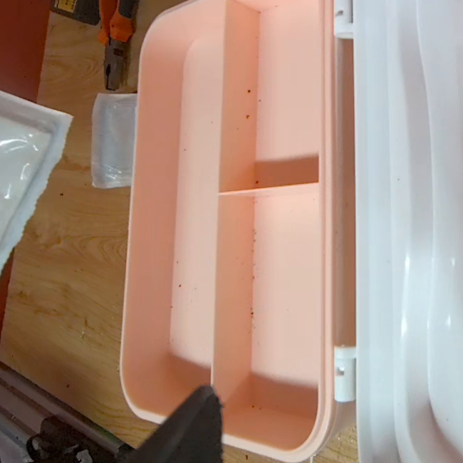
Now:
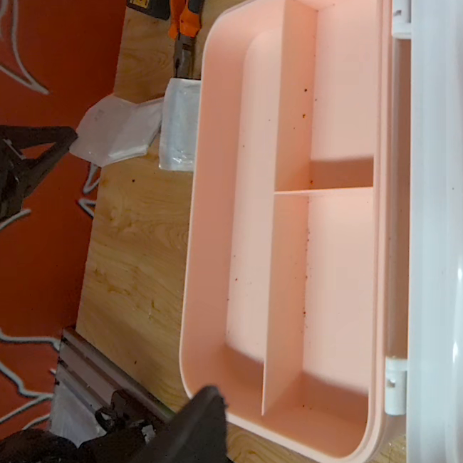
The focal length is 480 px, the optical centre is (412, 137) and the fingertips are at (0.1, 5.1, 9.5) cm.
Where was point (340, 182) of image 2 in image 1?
[285, 180]
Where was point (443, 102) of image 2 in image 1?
[380, 97]
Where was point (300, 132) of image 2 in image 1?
[244, 133]
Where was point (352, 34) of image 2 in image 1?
[294, 35]
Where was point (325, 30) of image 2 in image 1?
[267, 31]
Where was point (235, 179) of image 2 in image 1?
[176, 183]
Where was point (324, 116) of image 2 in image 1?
[268, 117]
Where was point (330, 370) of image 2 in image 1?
[278, 367]
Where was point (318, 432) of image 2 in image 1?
[267, 430]
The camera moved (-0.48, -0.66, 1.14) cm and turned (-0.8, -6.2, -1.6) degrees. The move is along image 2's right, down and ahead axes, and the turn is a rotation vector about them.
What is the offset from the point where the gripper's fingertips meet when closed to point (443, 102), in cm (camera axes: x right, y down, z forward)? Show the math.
Same point in image 1: (380, 97)
Lens distortion: small
Without the rotation = (380, 97) rotated by (0.8, 6.2, 1.6) degrees = (433, 90)
Disparity in y = 90 - 102 = -12 px
Pixels from centre = 90 - 137 = -47 px
Depth = (focal length * move down - pixels from centre * move ahead) / disparity = (480 * (-0.66) - (-47) * 1.14) / (-12) = (-316.8 - (-53.58)) / (-12) = -263.22 / (-12) = 21.9 cm
Right of the camera = (x - centre x) * depth / focal length = (443 - 412) * 21.9 / 480 = 1.4 cm
Down from the camera = (y - centre y) * depth / focal length = (102 - 137) * 21.9 / 480 = -1.6 cm
From the fingertips = (right, down, depth) - fingertips = (1.4, -1.6, 21.9) - (0.1, 5.1, 9.5) = (1.3, -6.7, 12.4) cm
Between the fingers? no
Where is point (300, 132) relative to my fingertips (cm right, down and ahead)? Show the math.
Same point in image 1: (244, 133)
Lens distortion: small
Without the rotation = (244, 133) rotated by (0.8, 6.2, 1.6) degrees = (301, 123)
Disparity in y = 123 - 132 = -9 px, too small to triangulate
Depth by eye ≈ 27.3 cm
Right of the camera = (x - centre x) * depth / focal length = (300 - 412) * 27.3 / 480 = -6.4 cm
Down from the camera = (y - centre y) * depth / focal length = (132 - 137) * 27.3 / 480 = -0.3 cm
From the fingertips = (right, down, depth) - fingertips = (-6.4, -0.3, 27.3) - (0.1, 5.1, 9.5) = (-6.5, -5.4, 17.8) cm
Between the fingers? no
